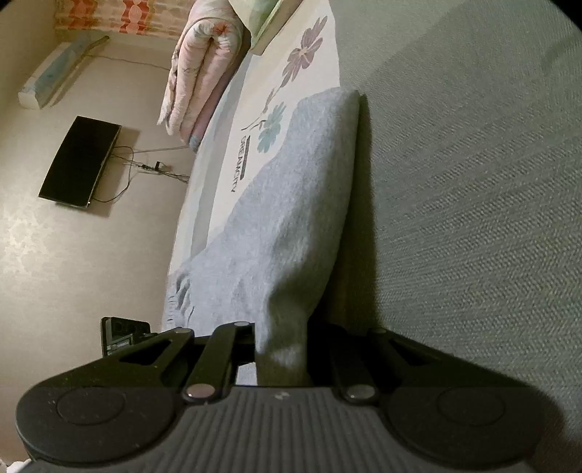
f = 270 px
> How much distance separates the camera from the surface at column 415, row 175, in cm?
Maybe 9.8 cm.
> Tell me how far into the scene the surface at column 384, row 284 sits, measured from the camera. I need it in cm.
It's about 10.3 cm away.
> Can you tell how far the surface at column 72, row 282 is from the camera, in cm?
Estimated at 146.7 cm.
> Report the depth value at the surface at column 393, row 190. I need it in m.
Close to 0.107 m.
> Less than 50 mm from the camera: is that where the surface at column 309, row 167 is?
no
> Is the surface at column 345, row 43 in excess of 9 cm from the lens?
yes
